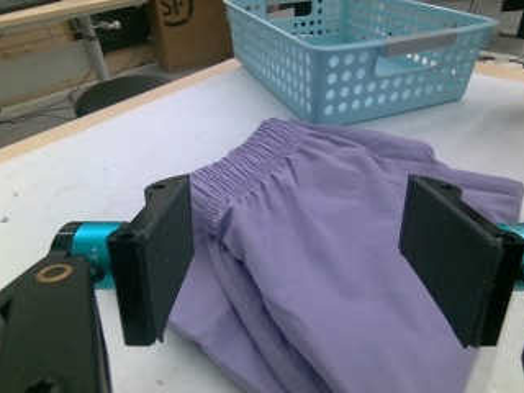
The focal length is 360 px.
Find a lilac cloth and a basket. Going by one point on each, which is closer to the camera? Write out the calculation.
Lilac cloth: pixel (343, 287), depth ≈ 20.7 cm
Basket: pixel (364, 61), depth ≈ 33.1 cm
Depths: 20.7 < 33.1
Answer: lilac cloth
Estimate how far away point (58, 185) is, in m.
0.300
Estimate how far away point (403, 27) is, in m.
0.471
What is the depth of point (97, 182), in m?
0.302
